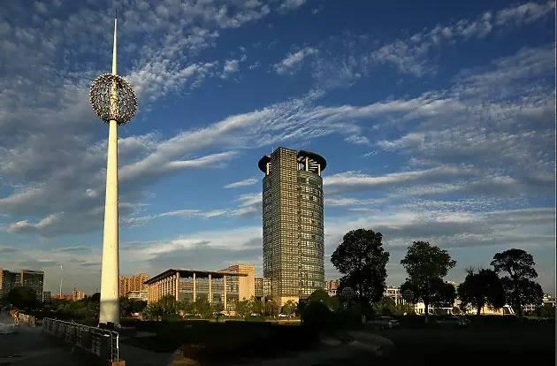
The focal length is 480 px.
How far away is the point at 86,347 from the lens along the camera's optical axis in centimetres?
2419

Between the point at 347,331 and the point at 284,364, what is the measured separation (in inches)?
630

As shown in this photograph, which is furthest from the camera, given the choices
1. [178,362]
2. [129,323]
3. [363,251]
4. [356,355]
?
[363,251]

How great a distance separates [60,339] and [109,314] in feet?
34.1

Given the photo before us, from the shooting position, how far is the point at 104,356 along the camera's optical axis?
19.0 m

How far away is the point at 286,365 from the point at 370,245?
47574mm

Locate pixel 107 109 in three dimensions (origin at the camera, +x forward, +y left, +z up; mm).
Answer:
(48875, 17431, 7522)

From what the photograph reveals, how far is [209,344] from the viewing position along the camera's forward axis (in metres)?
23.5

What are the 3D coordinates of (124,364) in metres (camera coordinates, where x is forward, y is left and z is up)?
(17.47, 5.62, -6.62)

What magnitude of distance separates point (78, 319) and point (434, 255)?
5247 centimetres

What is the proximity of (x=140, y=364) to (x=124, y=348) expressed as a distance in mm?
9005

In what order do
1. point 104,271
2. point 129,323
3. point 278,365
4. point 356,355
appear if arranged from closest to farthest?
1. point 278,365
2. point 356,355
3. point 104,271
4. point 129,323

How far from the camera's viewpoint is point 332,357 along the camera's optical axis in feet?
88.2

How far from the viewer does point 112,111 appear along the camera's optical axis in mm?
48812

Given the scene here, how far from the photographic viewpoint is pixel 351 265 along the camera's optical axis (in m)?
70.2

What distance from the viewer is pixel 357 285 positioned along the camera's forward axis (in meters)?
68.9

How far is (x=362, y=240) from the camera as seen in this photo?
2729 inches

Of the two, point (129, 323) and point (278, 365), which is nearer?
point (278, 365)

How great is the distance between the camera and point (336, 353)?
28.9 metres

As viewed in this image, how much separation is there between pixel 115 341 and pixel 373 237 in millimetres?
54657

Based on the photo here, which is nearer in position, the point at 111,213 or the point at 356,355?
the point at 356,355

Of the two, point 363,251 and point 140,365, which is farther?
point 363,251

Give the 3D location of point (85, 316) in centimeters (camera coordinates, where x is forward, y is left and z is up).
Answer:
(6969, 2806, -1933)
